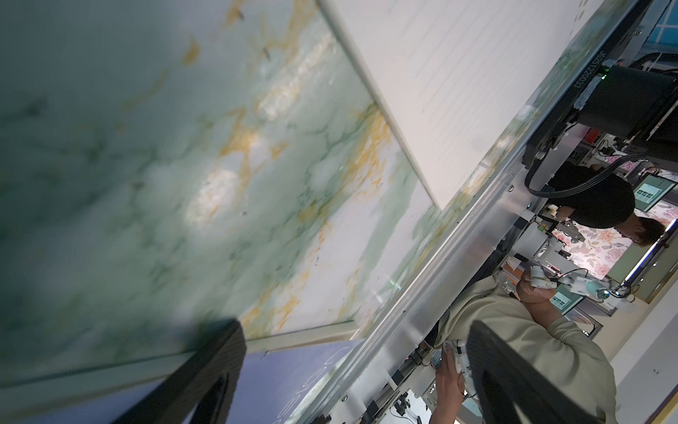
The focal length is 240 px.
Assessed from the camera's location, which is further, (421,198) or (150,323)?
(421,198)

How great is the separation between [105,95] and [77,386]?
2.80 inches

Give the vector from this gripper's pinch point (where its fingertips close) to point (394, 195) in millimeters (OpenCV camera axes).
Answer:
(23, -53, 25)

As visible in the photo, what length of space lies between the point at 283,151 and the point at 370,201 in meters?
0.054

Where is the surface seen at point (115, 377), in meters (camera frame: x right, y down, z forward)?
(-0.066, 0.047, 0.067)

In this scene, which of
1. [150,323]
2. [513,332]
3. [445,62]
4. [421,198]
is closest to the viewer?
[150,323]

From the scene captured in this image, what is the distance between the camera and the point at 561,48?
0.534ft

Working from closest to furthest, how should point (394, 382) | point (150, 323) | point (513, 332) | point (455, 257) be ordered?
point (150, 323), point (455, 257), point (394, 382), point (513, 332)

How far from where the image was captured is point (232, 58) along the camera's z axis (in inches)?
1.82

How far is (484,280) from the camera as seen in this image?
944mm

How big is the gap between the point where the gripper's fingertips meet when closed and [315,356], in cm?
8.5

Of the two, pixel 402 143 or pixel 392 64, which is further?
pixel 402 143

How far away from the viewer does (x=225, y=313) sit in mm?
85

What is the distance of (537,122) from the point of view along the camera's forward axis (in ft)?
0.820

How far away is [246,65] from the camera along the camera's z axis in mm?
48

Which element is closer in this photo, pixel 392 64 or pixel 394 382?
pixel 392 64

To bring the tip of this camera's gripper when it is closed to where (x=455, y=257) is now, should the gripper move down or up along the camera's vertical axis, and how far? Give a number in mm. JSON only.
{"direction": "down", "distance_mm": 29}

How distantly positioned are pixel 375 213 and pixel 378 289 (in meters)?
0.097

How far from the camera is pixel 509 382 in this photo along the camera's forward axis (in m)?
0.070

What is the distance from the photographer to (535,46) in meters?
0.131

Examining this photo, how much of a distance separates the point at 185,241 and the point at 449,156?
0.127 meters

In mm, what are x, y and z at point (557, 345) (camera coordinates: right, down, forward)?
(730, 484, 836)

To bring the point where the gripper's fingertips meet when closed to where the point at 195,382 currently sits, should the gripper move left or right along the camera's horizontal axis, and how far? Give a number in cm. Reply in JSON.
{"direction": "left", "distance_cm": 4.5}

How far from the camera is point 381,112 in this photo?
8.2cm

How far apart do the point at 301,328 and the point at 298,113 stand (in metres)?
0.115

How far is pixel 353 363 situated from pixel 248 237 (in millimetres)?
275

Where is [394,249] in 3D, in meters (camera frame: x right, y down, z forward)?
(0.031, 0.033, 0.165)
